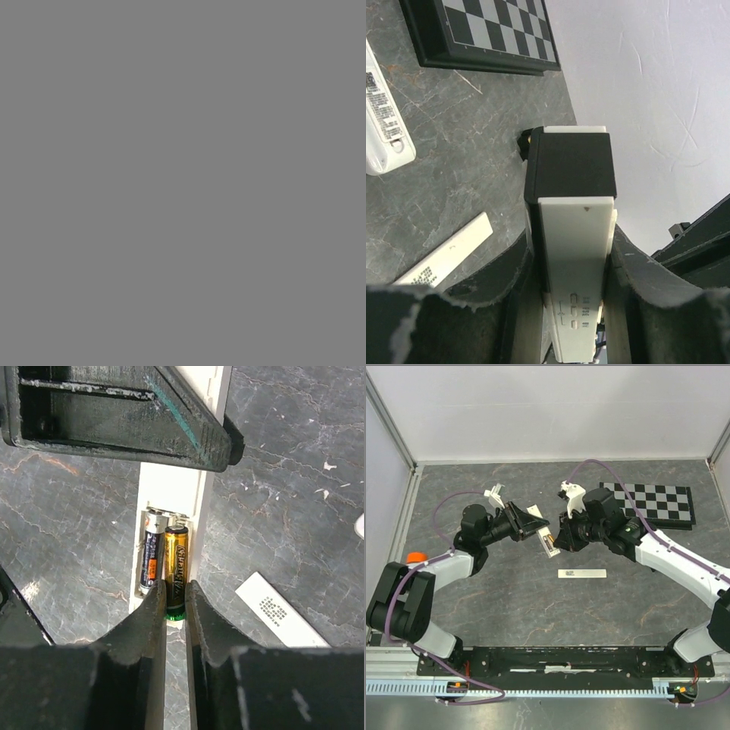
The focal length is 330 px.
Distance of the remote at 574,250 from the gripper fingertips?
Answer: 5.1 centimetres from the fingertips.
